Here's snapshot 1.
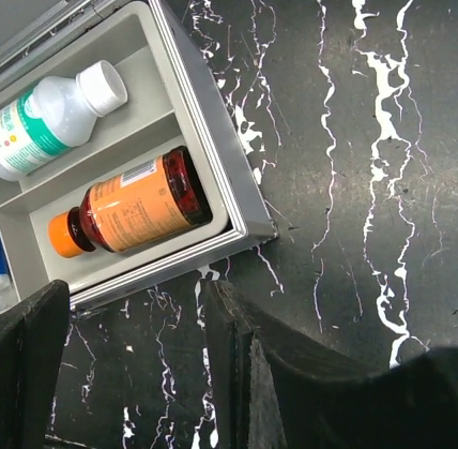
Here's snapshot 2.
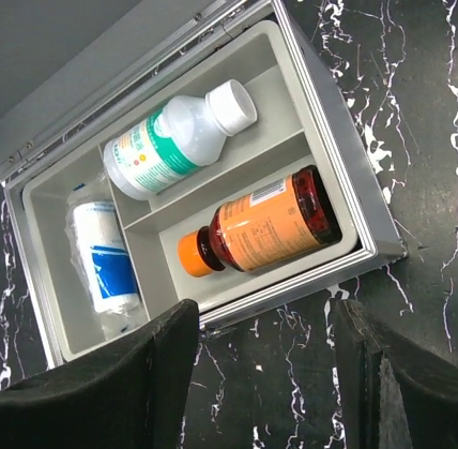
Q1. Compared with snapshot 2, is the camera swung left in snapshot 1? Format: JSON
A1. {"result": "no"}

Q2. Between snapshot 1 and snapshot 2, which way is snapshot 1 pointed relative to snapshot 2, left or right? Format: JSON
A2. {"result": "right"}

